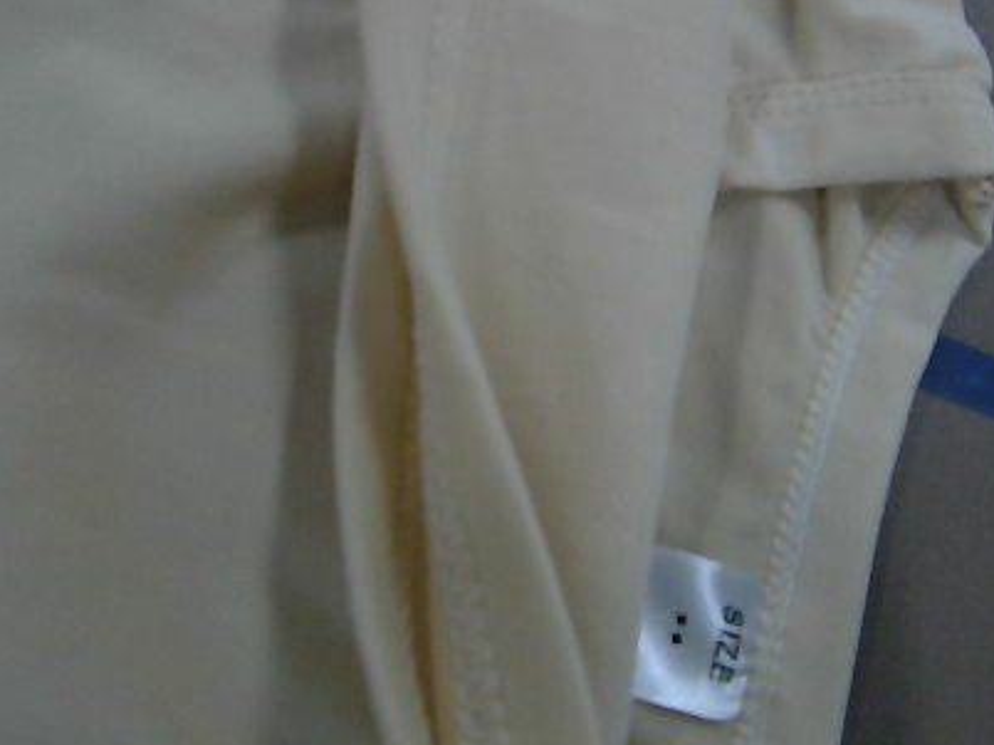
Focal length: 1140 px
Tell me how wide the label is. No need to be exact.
16 mm

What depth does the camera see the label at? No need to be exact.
158 mm

